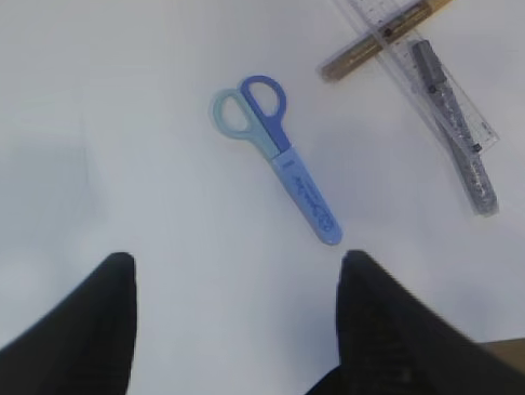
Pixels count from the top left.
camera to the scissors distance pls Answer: The z-distance from the camera to the scissors is 34.8 cm.
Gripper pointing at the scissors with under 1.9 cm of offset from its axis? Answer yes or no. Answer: no
